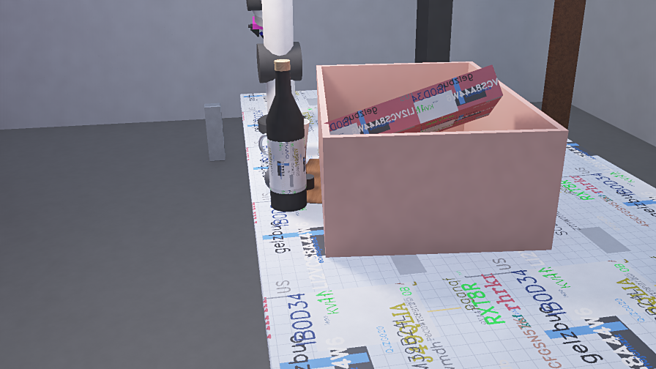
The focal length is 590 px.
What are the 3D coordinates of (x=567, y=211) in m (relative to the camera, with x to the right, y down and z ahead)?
(0.481, 0.055, 1.186)

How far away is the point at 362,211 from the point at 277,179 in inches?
9.83

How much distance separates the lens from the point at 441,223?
1015mm

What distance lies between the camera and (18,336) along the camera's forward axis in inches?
84.85

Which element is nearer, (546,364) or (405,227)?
(546,364)

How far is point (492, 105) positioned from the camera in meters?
1.06

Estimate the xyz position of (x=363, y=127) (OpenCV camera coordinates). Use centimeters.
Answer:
(6.1, -9.7, 101.1)

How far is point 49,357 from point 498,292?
1.72 metres

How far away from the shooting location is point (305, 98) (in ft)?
6.84

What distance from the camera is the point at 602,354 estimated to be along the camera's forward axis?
0.78 meters

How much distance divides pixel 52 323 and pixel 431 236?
5.784 ft

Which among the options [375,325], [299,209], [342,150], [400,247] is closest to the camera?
[375,325]

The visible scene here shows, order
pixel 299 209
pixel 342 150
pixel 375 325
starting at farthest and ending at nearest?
pixel 299 209 → pixel 342 150 → pixel 375 325

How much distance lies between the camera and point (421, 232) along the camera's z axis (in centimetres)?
102.1

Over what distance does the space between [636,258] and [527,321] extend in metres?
0.30

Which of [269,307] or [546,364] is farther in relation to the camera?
[269,307]

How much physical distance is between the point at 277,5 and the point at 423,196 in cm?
79.0

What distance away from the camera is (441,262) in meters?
1.01

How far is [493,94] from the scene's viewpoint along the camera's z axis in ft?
3.22

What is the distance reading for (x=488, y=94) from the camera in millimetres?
983

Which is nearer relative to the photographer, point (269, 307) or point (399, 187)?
point (269, 307)

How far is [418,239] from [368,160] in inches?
6.81

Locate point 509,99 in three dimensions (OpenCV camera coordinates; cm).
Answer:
(37.0, -17.4, 120.6)
